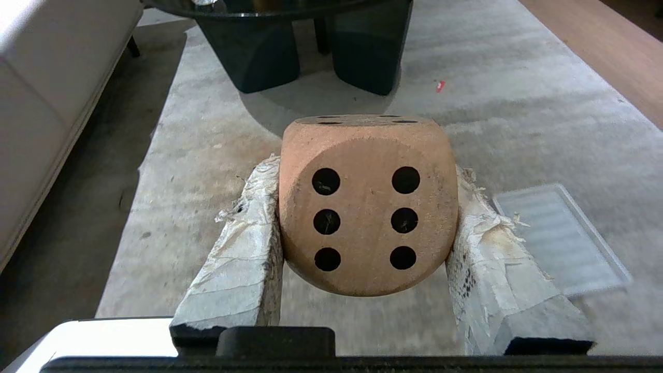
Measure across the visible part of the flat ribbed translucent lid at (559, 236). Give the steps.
True span ≈ 27.3 cm
Edge pixels: (523, 189), (600, 290)
Span in pixels = sqrt((600 - 523)^2 + (290 - 189)^2) = 127 px
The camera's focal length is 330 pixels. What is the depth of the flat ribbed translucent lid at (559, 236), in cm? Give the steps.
Distance = focal length * true span / span in pixels = 330 * 27.3 / 127 = 70.9 cm
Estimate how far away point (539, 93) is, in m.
1.07
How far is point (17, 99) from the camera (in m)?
0.77
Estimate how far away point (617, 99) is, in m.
1.03
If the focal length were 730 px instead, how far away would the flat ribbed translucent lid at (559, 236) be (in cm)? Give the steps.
Distance = focal length * true span / span in pixels = 730 * 27.3 / 127 = 156.9 cm
